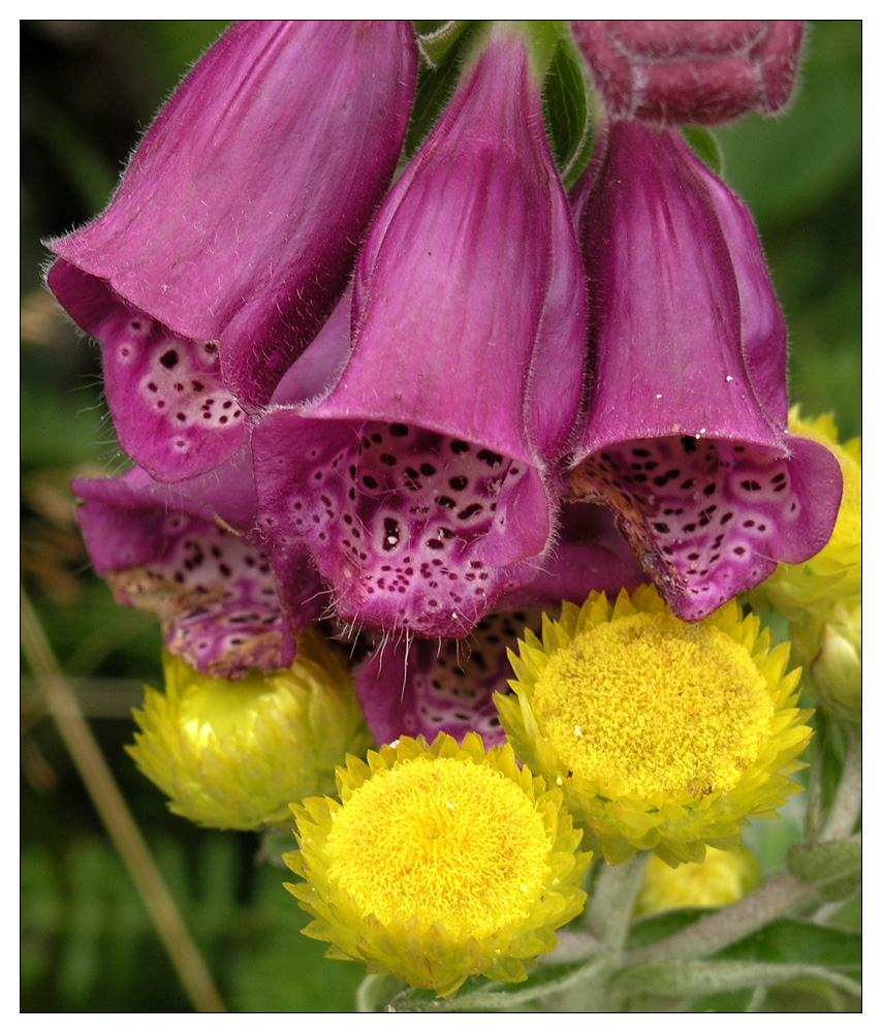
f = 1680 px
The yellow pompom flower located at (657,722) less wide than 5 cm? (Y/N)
Y
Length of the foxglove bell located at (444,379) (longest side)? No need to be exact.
5 cm
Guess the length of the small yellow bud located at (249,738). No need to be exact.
2 cm
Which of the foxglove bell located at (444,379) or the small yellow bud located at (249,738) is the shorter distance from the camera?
The foxglove bell
